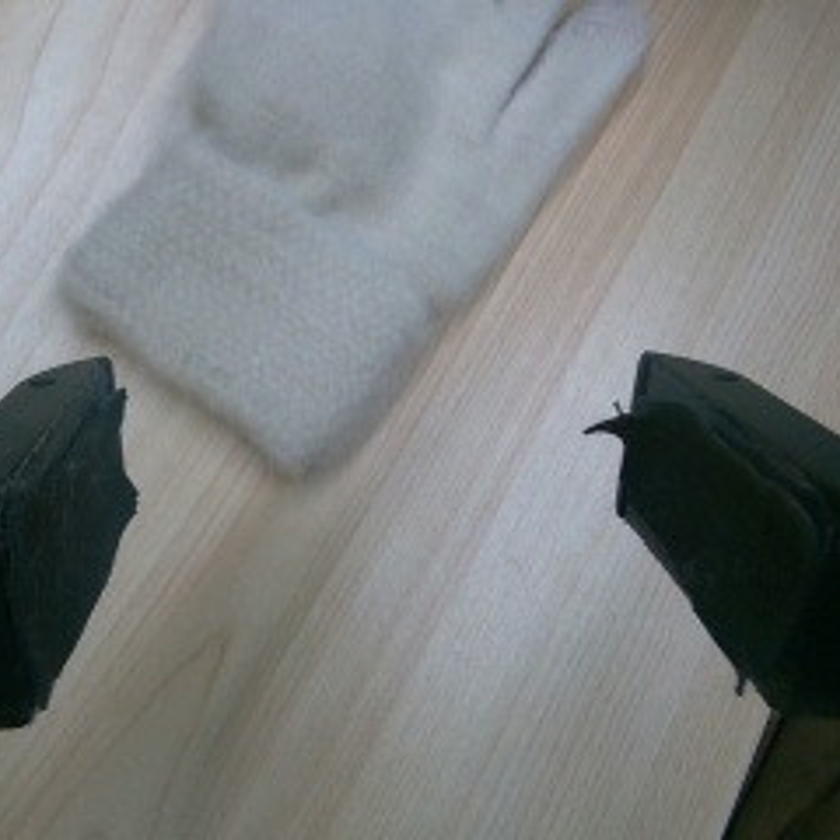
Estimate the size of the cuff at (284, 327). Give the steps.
Real size: about 7.7 cm
Endpoints: (120, 201), (386, 406)
Size in the image = sqrt((386 - 120)^2 + (406 - 201)^2) = 336 px
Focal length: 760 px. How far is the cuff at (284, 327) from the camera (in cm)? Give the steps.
Distance from the camera = focal length * real size / size in the image = 760 * 7.7 / 336 = 17.4 cm
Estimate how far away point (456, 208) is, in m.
0.191
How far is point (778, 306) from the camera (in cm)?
20.5
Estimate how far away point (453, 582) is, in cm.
17.8
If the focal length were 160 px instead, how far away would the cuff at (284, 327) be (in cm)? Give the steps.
Distance from the camera = focal length * real size / size in the image = 160 * 7.7 / 336 = 3.7 cm
